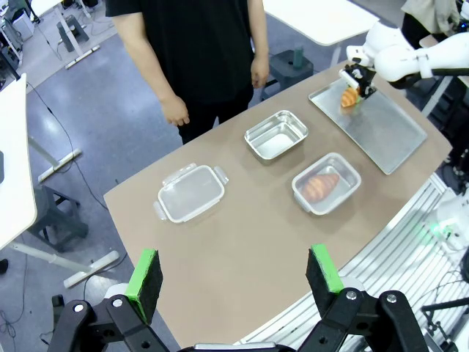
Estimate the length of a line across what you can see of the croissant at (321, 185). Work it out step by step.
Actual span ≈ 7.2 cm
Edge pixels: (313, 177), (329, 194)
Span in pixels = √((329 - 313)² + (194 - 177)²) = 23 px
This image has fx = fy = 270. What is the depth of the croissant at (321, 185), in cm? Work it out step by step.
Distance = focal length × actual span / span in pixels = 270 × 7.2 / 23 = 84.5 cm
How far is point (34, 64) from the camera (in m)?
2.86
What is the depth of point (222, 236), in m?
0.73
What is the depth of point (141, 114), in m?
2.14
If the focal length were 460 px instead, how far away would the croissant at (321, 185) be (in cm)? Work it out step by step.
Distance = focal length × actual span / span in pixels = 460 × 7.2 / 23 = 144.0 cm
